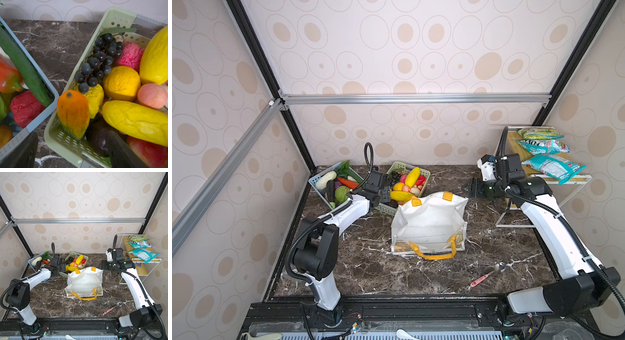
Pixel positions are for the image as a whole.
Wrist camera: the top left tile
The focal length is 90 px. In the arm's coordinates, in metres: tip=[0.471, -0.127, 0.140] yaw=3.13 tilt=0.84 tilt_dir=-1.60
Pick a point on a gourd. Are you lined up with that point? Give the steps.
Gourd: at (73, 112)
Spot straight below the gripper: (70, 133)
Gap right in the image ≈ 0.003 m
Gap up in the image ≈ 0.025 m
Image right, in the arm's axes = (cos(yaw), sin(yaw)) = (cos(3.13), sin(3.13)) = (-1.000, 0.012)
Image up, in the arm's axes = (-sin(yaw), cos(yaw)) = (-0.012, -1.000)
Move = gap right · image right + gap up · image up = 0.003 · (-1.000, 0.012) + 0.025 · (-0.012, -1.000) = (-0.003, -0.025) m
Target = tip + move = (0.471, -0.127) + (-0.003, -0.025) = (0.468, -0.152) m
Length of the move = √((-0.003)² + (-0.025)²) = 0.025 m
Lined up (within 0.02 m)? 0.025 ≥ 0.02, so no
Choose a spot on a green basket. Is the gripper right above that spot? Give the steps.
Green basket: at (59, 139)
Spot straight below the gripper: (70, 133)
Gap right in the image ≈ -0.017 m
Gap up in the image ≈ -0.008 m
Image right, in the arm's axes = (cos(yaw), sin(yaw)) = (cos(3.13), sin(3.13)) = (-1.000, 0.012)
Image up, in the arm's axes = (-sin(yaw), cos(yaw)) = (-0.012, -1.000)
Move = gap right · image right + gap up · image up = -0.017 · (-1.000, 0.012) + (-0.008) · (-0.012, -1.000) = (0.017, 0.008) m
Target = tip + move = (0.471, -0.127) + (0.017, 0.008) = (0.488, -0.119) m
Length of the move = √(0.017² + 0.008²) = 0.019 m
Lined up (within 0.02 m)? 0.019 < 0.02, so yes
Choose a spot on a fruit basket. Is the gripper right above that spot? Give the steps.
Fruit basket: at (119, 15)
Spot straight below the gripper: (70, 133)
Gap right in the image ≈ 0.114 m
Gap up in the image ≈ 0.230 m
Image right, in the arm's axes = (cos(yaw), sin(yaw)) = (cos(3.13), sin(3.13)) = (-1.000, 0.012)
Image up, in the arm's axes = (-sin(yaw), cos(yaw)) = (-0.012, -1.000)
Move = gap right · image right + gap up · image up = 0.114 · (-1.000, 0.012) + 0.230 · (-0.012, -1.000) = (-0.117, -0.229) m
Target = tip + move = (0.471, -0.127) + (-0.117, -0.229) = (0.354, -0.356) m
Length of the move = √((-0.117)² + (-0.229)²) = 0.257 m
Lined up (within 0.02 m)? 0.257 ≥ 0.02, so no
